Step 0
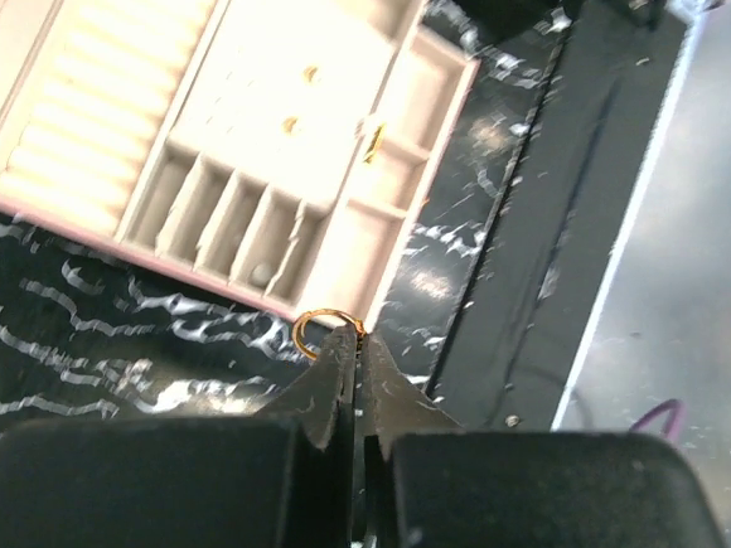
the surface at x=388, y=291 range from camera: 38.2 centimetres.
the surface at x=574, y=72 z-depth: 43.3 centimetres.
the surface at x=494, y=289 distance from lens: 40.9 centimetres.
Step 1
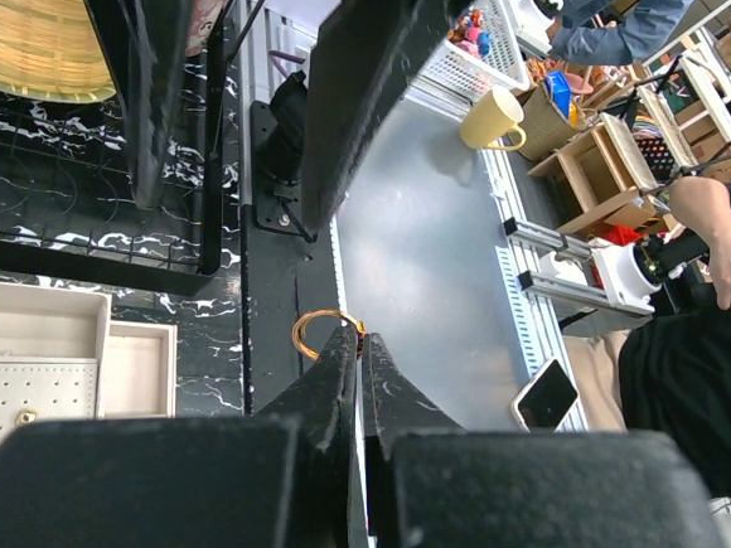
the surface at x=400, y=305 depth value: 66.9 centimetres.
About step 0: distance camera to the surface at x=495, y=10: 41.0 centimetres.
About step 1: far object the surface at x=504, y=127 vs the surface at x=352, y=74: The surface at x=504, y=127.
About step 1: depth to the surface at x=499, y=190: 96.2 centimetres.
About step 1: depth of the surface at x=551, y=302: 89.9 centimetres.
